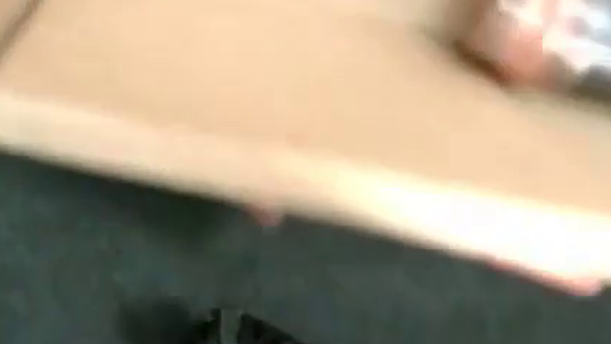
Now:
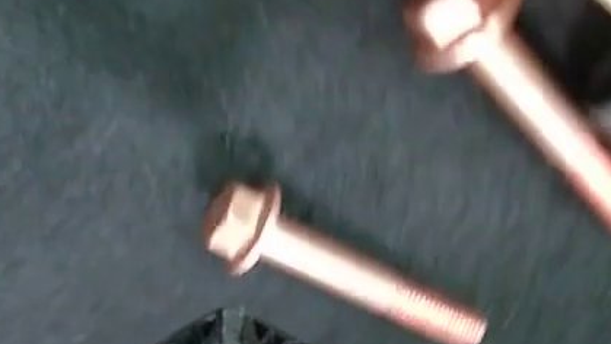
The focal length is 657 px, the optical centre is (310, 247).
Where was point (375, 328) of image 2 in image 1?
out of view
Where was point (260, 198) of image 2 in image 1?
hidden
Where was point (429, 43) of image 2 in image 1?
moved
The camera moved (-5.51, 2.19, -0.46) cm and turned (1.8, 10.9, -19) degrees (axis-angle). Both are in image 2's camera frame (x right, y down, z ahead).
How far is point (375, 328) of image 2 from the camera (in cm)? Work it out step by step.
Match in image 1: out of view, so can't triangulate
Estimated depth ≈ 17.2 cm
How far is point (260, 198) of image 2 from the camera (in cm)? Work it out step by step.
Match in image 1: hidden, so can't triangulate
Estimated depth ≈ 15.5 cm
